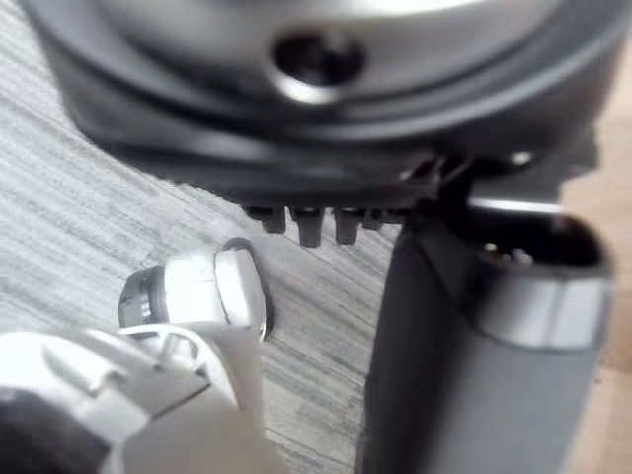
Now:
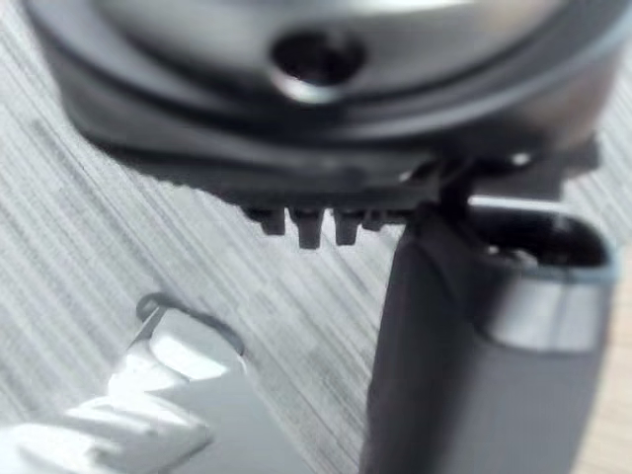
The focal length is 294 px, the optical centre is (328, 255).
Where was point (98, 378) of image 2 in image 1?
[89, 282]
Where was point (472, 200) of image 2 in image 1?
moved
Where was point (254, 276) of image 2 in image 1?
hidden
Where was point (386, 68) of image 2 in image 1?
moved
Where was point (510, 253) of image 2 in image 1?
on the gripper
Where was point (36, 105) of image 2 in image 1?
out of view
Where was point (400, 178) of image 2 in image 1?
on the gripper
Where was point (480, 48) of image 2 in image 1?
moved
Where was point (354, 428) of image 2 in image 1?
[348, 263]
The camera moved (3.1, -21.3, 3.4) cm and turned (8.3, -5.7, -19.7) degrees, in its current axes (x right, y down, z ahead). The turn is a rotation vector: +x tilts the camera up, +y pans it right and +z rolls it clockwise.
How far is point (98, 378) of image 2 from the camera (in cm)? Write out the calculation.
Same point in image 1: (89, 282)
Lens distortion: small
Corrected for the turn = (89, 282) rotated by (-8.3, 5.7, 19.7) degrees = (130, 249)
Parallax in y = 249 - 378 = -129 px
Pixels from centre = 249 - 255 = -6 px
Depth = (focal length * move down - pixels from centre * move ahead) / parallax = (294 * (-21.3) - (-6) * 3.4) / (-129) = (-6262.2 - (-20.4)) / (-129) = -6241.8 / (-129) = 48.4 cm
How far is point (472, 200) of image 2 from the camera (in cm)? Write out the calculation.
Same point in image 1: it moved, so can't triangulate
Depth by eye ≈ 5.0 cm
